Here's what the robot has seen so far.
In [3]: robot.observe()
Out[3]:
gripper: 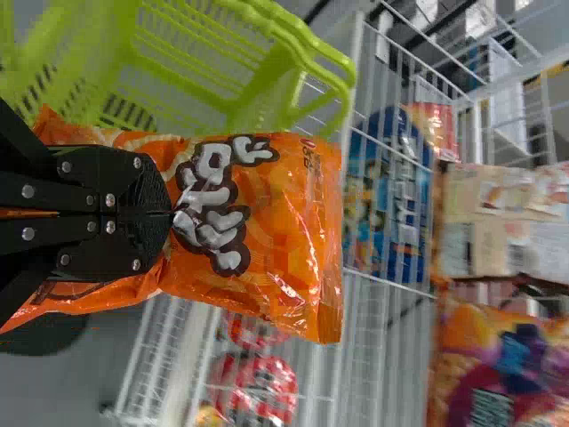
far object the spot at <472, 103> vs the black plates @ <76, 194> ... the spot at <472, 103>
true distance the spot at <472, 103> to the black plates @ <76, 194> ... 60 cm
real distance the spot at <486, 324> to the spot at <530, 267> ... 7 cm
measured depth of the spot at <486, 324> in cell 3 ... 35 cm
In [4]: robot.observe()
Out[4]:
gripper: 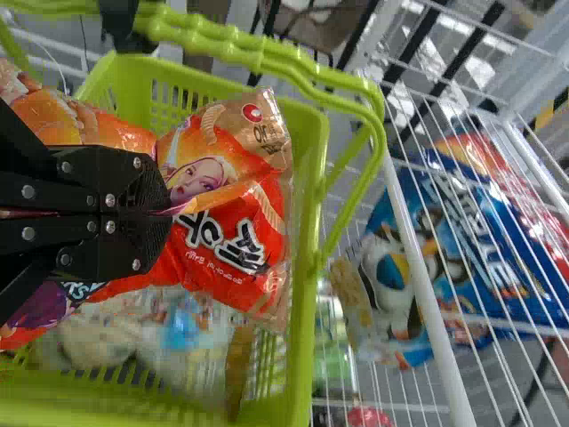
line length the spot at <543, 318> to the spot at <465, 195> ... 16 cm
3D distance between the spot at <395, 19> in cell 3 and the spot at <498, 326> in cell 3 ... 230 cm
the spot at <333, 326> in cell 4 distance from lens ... 75 cm
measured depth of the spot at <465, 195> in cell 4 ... 43 cm
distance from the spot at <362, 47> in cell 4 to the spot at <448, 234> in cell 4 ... 26 cm
